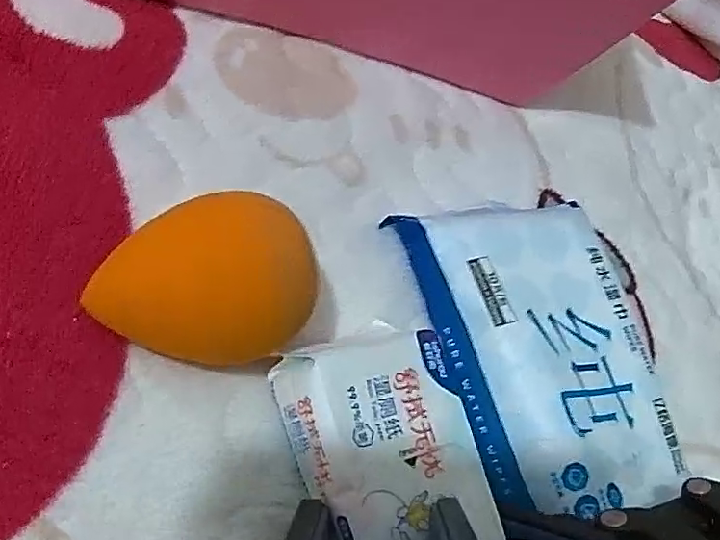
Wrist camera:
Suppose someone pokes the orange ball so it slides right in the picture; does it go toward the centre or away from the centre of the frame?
Toward the centre.
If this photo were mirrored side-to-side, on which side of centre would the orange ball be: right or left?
Right.
